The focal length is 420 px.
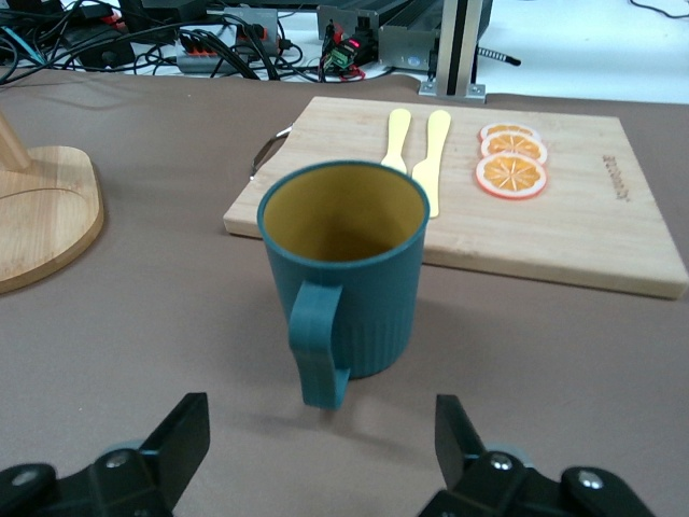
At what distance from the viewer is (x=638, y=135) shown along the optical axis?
0.425 metres

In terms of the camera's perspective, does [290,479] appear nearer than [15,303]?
Yes

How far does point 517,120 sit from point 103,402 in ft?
1.414

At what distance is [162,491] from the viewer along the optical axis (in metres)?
0.114

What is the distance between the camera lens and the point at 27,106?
0.555 m

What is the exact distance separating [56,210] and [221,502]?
11.76 inches

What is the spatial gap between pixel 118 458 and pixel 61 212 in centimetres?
32.6

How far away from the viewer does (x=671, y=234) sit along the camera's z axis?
31.2 centimetres

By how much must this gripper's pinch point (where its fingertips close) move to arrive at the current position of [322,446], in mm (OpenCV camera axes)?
(-3, 31, 48)

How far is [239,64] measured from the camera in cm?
58.5

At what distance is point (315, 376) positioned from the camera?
0.621ft

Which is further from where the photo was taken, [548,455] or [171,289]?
[171,289]

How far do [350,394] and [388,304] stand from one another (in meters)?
0.066

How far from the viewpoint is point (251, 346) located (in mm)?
259

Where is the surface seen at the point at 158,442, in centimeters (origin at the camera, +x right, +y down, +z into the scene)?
(-5.4, 5.1, 11.7)

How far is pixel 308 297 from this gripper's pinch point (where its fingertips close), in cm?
4.9

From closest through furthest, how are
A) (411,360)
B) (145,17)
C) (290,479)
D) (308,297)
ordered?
1. (308,297)
2. (290,479)
3. (411,360)
4. (145,17)

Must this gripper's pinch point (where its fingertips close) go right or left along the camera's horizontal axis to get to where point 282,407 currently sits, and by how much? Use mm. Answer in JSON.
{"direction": "left", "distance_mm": 26}

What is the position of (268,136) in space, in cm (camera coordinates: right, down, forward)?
(-8.8, -14.0, 46.0)

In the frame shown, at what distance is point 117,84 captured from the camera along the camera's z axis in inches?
23.67

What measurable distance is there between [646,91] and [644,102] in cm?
4.6

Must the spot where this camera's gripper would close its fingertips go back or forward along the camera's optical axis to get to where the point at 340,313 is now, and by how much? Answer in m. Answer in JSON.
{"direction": "forward", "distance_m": 0.030}

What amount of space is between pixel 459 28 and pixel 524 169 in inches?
8.08

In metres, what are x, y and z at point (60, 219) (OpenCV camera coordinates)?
(-0.243, -0.037, 0.350)

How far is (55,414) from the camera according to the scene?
231 millimetres

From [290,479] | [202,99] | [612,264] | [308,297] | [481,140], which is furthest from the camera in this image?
[202,99]

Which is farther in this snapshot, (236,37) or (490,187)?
(236,37)
